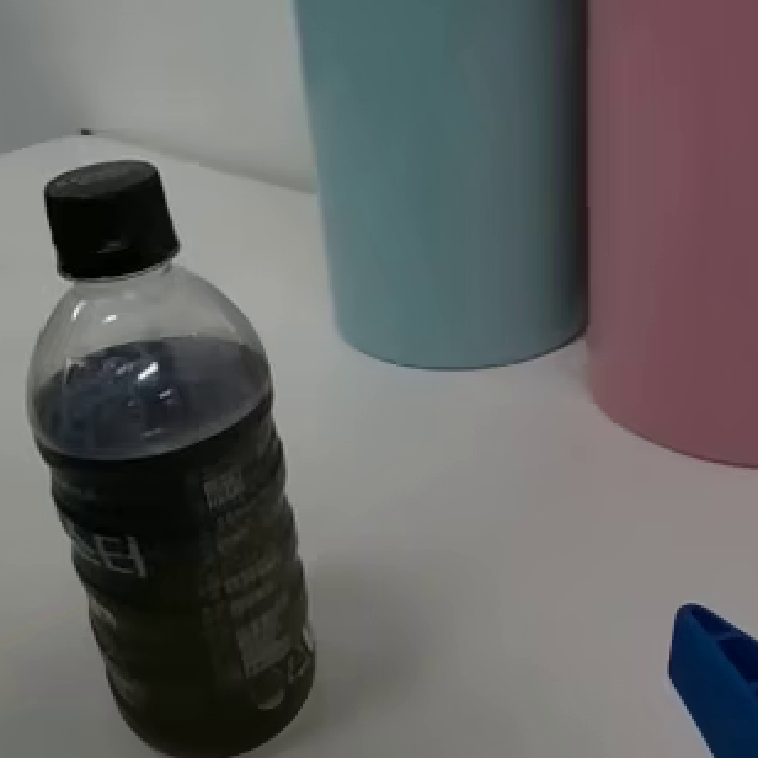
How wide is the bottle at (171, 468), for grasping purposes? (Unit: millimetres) 64 mm
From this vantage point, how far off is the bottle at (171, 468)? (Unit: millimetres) 251 mm
